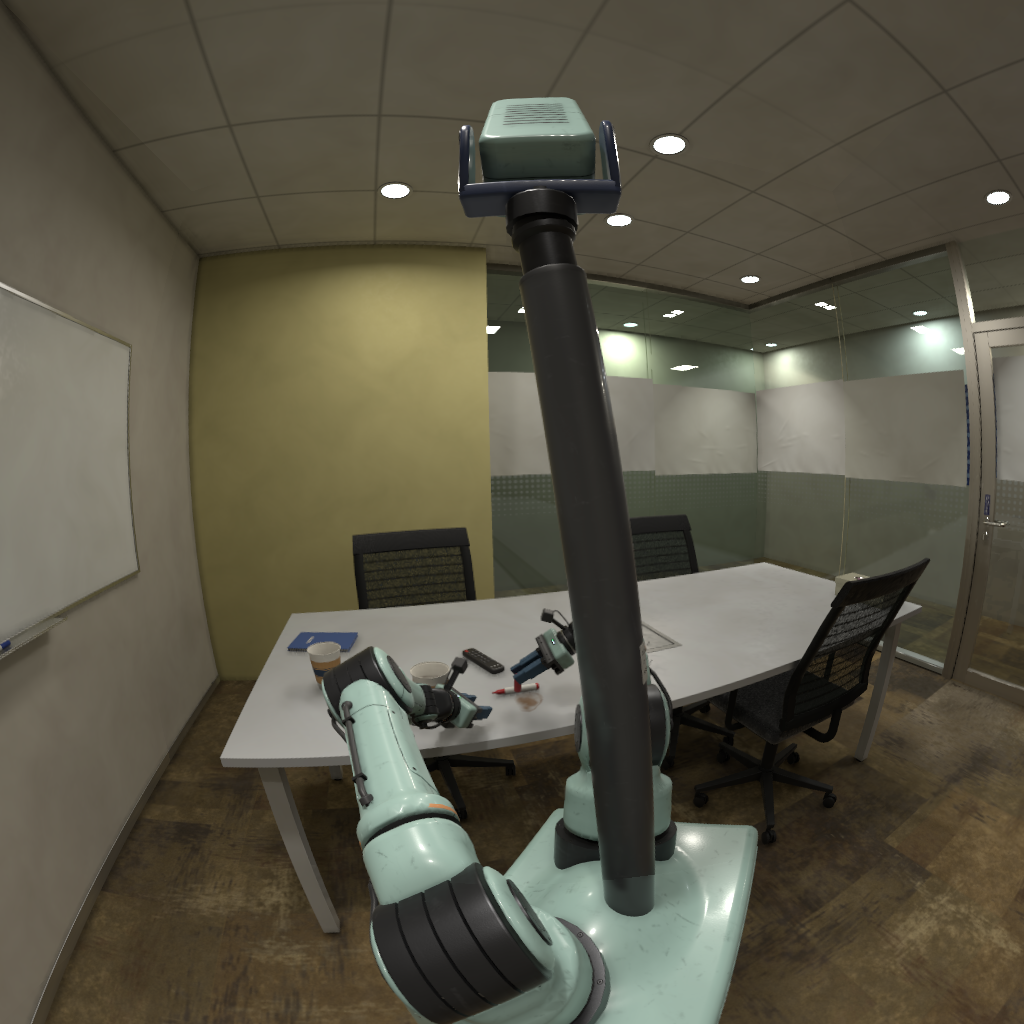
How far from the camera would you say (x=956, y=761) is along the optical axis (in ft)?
4.14

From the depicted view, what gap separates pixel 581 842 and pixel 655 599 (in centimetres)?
146.6

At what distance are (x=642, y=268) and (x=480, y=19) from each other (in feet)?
7.89

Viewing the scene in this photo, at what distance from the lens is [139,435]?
1732mm

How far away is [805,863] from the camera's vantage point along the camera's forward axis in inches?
42.16

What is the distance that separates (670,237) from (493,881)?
10.222 ft

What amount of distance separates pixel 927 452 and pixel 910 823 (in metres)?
2.19

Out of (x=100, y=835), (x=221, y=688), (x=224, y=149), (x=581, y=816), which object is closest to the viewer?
(x=581, y=816)

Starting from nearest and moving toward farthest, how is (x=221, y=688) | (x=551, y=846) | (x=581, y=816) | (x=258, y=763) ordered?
1. (x=581, y=816)
2. (x=551, y=846)
3. (x=258, y=763)
4. (x=221, y=688)

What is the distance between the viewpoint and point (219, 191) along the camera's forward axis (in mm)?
1598

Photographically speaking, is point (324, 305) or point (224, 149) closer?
point (224, 149)

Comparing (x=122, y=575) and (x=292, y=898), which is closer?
(x=292, y=898)

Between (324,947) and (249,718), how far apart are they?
766mm

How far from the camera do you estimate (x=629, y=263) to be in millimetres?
2948

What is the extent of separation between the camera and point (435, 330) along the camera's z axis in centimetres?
269.4

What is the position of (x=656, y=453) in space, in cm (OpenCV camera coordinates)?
(109.7, -44.4, 347.2)

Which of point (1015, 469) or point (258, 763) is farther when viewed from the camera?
point (1015, 469)

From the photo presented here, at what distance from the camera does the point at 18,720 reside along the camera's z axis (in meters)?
0.73

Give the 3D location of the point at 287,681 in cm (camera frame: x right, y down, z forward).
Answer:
(-61.4, 46.4, 114.2)

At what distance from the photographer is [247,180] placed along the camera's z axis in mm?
1578

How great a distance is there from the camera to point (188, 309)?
86.12 inches

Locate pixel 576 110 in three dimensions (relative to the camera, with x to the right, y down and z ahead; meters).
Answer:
(0.065, -0.403, 0.354)

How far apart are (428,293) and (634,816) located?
9.452 feet
